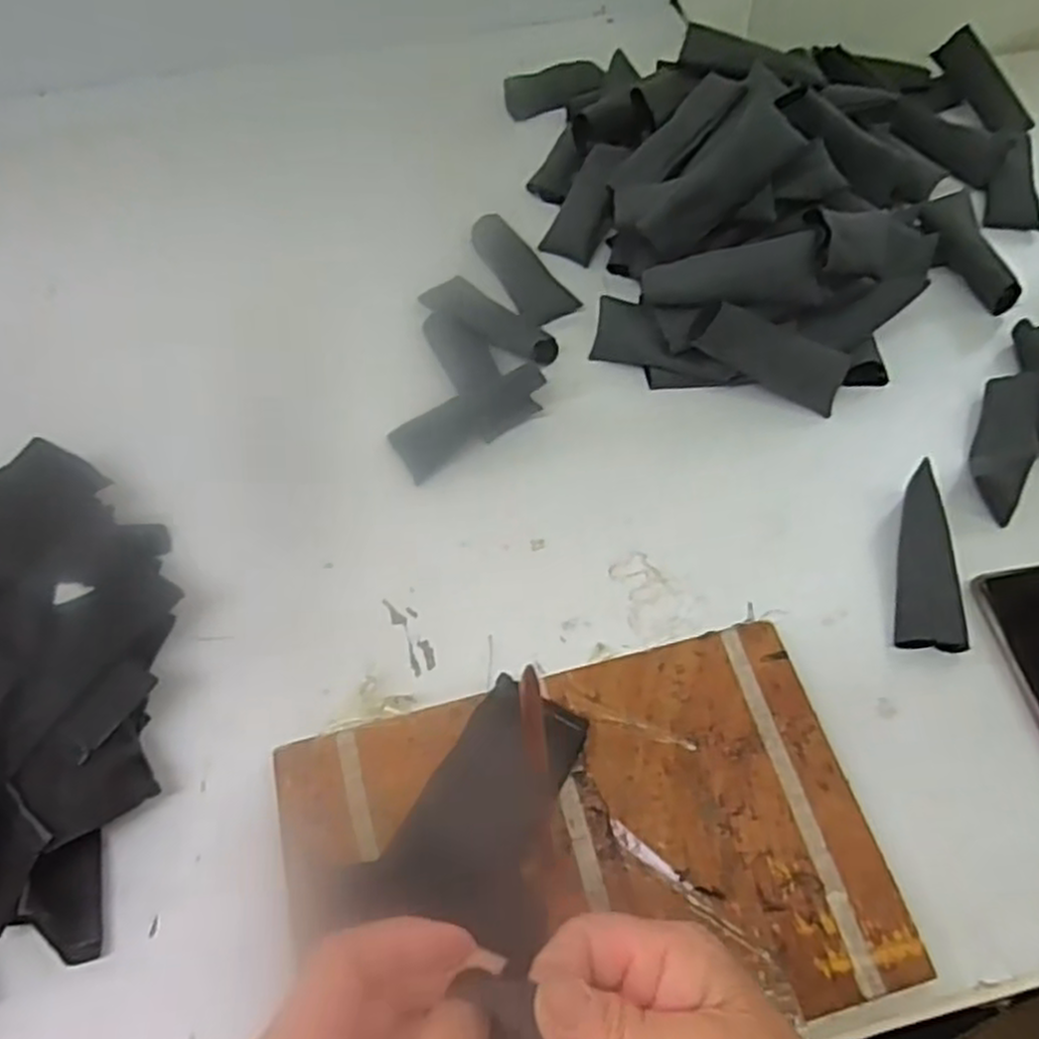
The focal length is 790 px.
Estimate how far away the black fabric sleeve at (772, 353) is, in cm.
50.8
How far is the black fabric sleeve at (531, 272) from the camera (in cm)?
58.8
